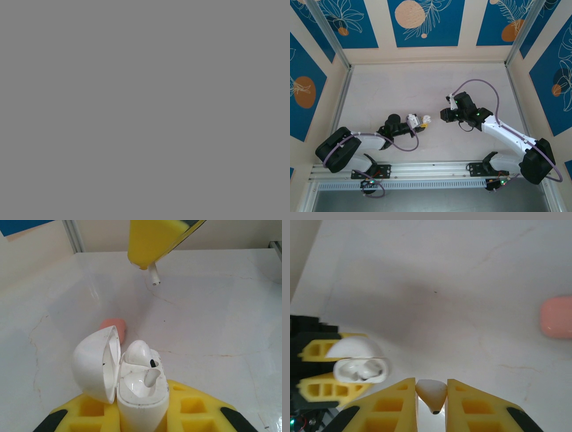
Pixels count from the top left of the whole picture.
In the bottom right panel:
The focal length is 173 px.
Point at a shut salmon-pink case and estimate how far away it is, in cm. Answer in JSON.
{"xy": [556, 316], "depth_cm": 17.8}
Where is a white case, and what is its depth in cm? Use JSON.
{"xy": [360, 370], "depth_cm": 13.8}
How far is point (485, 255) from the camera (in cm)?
25.0
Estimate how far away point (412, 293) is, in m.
0.30
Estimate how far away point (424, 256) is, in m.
0.30
